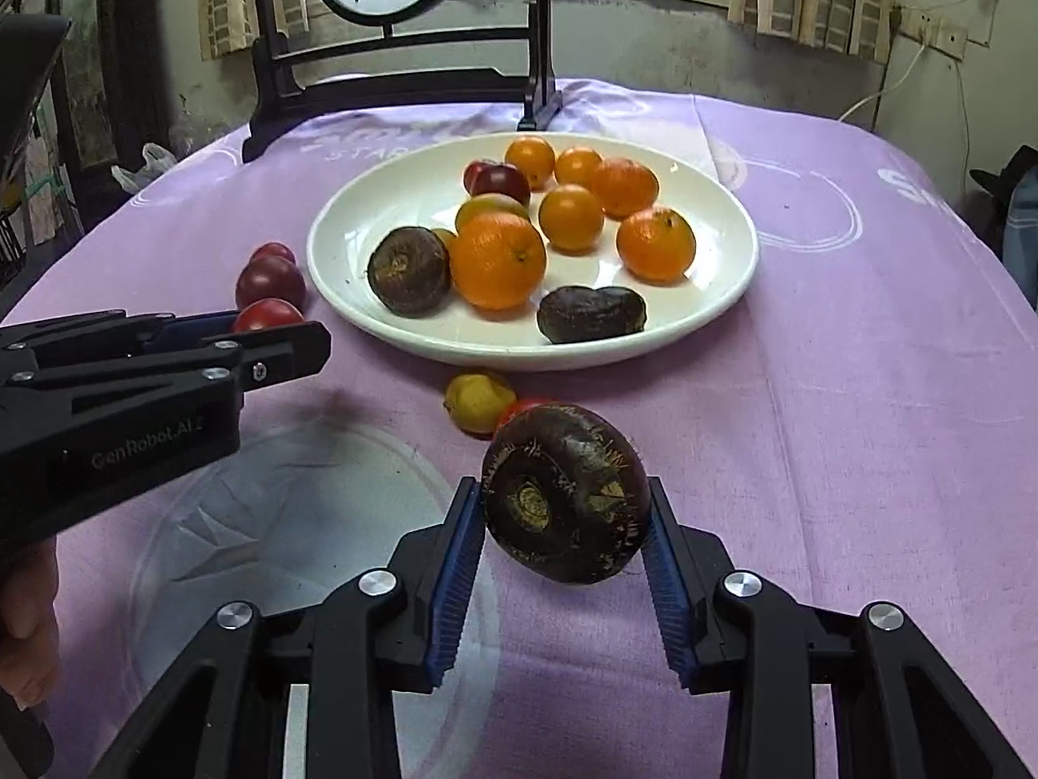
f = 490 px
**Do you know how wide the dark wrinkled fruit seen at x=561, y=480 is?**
About 40 millimeters across.

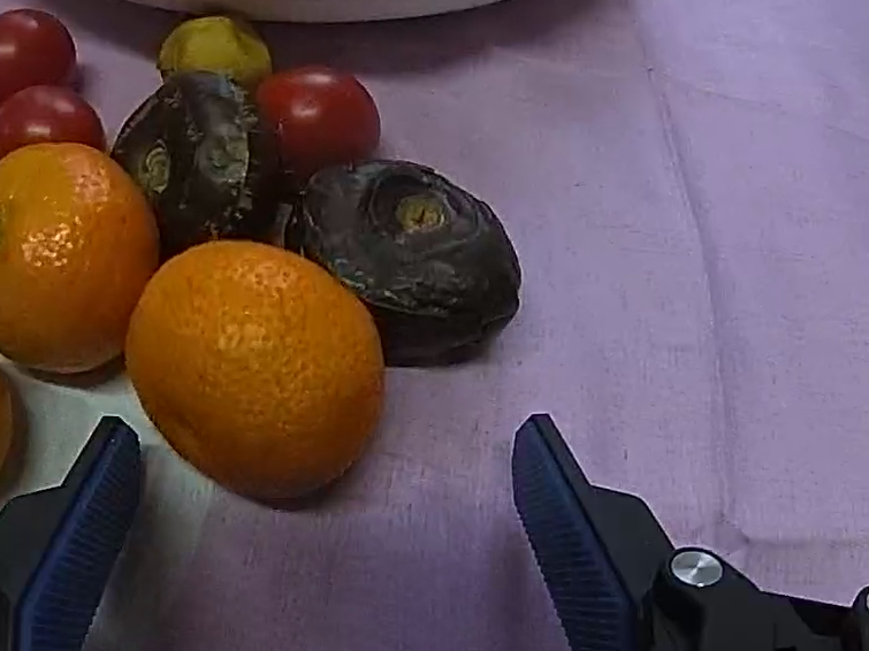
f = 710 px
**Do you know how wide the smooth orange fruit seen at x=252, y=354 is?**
About 42 millimeters across.

